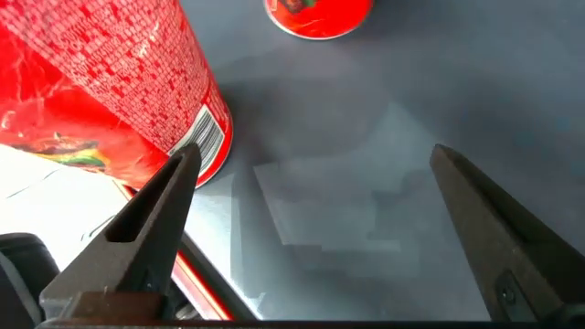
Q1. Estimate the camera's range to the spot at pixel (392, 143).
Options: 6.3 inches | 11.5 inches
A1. 6.3 inches

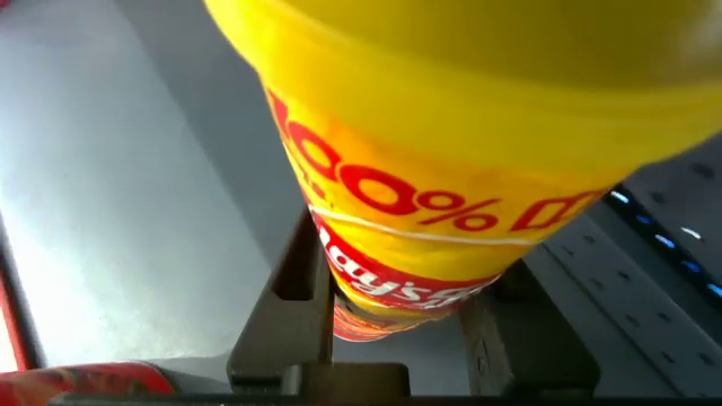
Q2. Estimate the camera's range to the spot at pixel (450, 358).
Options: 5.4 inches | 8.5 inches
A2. 8.5 inches

